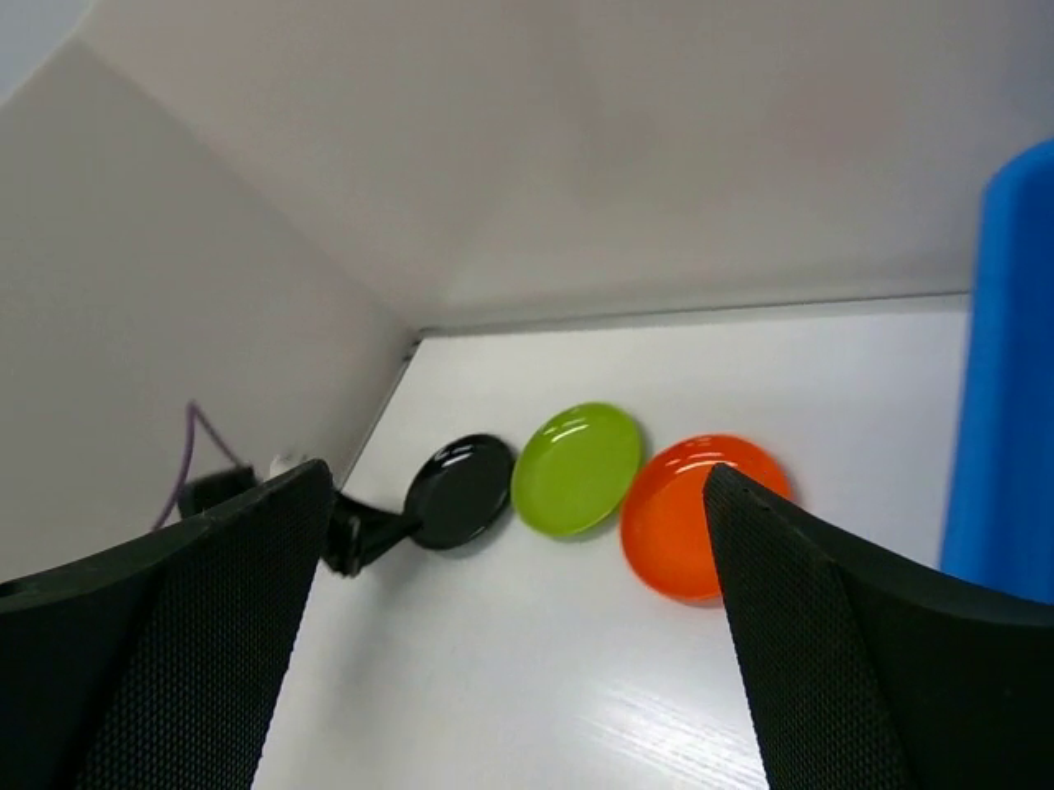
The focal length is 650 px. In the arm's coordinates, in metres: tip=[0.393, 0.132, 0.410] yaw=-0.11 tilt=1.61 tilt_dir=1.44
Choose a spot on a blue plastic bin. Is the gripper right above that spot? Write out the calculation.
Blue plastic bin: at (1000, 506)
Going straight down, the gripper lands at: (888, 784)
Offset right in the image ≈ 0.111 m
Offset up in the image ≈ 0.088 m
Image right, in the arm's axes = (cos(yaw), sin(yaw)) = (cos(-0.11), sin(-0.11)) = (0.994, -0.110)
Image up, in the arm's axes = (-sin(yaw), cos(yaw)) = (0.110, 0.994)
Move = offset right · image right + offset up · image up = 0.111 · (0.994, -0.110) + 0.088 · (0.110, 0.994) = (0.120, 0.075) m
Target = tip + move = (0.393, 0.132) + (0.120, 0.075) = (0.513, 0.207) m
Distance to move = √(0.120² + 0.075²) = 0.142 m
Lined up (within 0.02 m)? 0.142 ≥ 0.02, so no
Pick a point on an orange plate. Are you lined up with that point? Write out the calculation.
Orange plate: at (667, 552)
Going straight down, the gripper lands at: (888, 784)
Offset right in the image ≈ -0.116 m
Offset up in the image ≈ 0.185 m
Image right, in the arm's axes = (cos(yaw), sin(yaw)) = (cos(-0.11), sin(-0.11)) = (0.994, -0.110)
Image up, in the arm's axes = (-sin(yaw), cos(yaw)) = (0.110, 0.994)
Move = offset right · image right + offset up · image up = -0.116 · (0.994, -0.110) + 0.185 · (0.110, 0.994) = (-0.095, 0.197) m
Target = tip + move = (0.393, 0.132) + (-0.095, 0.197) = (0.298, 0.329) m
Distance to move = √((-0.095)² + 0.197²) = 0.219 m
Lined up (within 0.02 m)? 0.219 ≥ 0.02, so no
